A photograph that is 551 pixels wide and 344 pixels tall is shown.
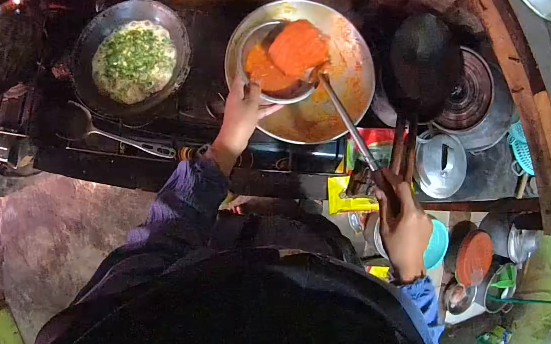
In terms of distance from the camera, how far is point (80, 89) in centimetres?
64.2

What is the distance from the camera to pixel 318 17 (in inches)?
26.60

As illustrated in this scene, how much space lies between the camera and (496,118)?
763mm

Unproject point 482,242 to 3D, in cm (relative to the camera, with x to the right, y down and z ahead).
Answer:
(114.4, 44.4, 141.4)

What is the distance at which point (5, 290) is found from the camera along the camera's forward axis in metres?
1.239

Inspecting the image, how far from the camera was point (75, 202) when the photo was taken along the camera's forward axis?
1.345m

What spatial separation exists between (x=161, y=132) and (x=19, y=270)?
4.749 ft

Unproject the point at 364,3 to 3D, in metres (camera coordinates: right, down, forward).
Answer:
(0.228, -0.412, 0.663)

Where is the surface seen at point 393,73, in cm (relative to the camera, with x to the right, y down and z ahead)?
(30.8, -24.6, 72.9)

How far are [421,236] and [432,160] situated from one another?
0.515 meters

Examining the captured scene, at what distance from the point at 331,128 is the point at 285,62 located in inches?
8.83

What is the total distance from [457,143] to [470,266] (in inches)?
39.75

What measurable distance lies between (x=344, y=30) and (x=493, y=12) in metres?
0.446

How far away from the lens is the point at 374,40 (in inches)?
27.73

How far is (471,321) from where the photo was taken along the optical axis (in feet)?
5.148

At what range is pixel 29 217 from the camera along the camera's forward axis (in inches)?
49.62

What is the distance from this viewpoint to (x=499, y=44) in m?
0.303
